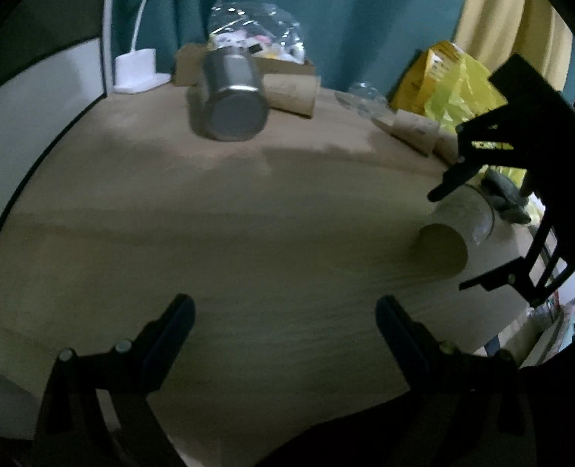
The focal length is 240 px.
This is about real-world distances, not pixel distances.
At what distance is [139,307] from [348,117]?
41.2 cm

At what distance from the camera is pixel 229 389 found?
0.331 ft

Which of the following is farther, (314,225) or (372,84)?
(372,84)

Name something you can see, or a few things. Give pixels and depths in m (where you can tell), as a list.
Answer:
- white charger (137,71): 0.291 m
- wooden table (208,236): 0.159 m
- metal tumbler (231,98): 0.194 m
- toppled paper cup (292,92): 0.287 m
- yellow plastic bag (462,88)

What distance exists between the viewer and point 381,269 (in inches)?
6.83

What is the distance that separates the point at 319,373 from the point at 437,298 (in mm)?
126

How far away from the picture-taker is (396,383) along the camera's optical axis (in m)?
0.117

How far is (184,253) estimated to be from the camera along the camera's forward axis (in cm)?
14.6

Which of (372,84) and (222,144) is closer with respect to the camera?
(222,144)

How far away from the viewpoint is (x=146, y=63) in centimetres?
29.4

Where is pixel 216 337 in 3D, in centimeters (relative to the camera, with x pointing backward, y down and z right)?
(-11.8, 5.8, -3.9)

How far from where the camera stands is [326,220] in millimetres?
194

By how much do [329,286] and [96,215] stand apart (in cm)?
19.1

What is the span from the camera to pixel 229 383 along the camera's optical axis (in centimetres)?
10.3

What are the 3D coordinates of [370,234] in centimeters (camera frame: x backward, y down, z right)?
(-19.5, 0.1, 7.2)

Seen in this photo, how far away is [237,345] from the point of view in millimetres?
118

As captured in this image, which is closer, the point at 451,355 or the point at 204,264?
the point at 451,355

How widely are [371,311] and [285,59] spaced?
0.447 m
